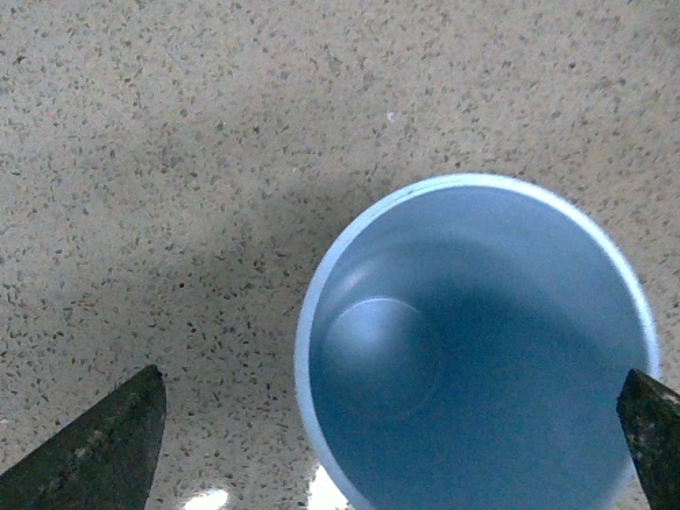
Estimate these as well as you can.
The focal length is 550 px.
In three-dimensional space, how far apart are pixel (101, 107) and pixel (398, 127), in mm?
119mm
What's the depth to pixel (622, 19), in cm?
25.0cm
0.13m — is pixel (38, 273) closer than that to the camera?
no
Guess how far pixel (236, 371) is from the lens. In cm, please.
20.3cm
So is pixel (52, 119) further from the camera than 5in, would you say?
yes
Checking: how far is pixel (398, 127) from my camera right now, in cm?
22.7cm
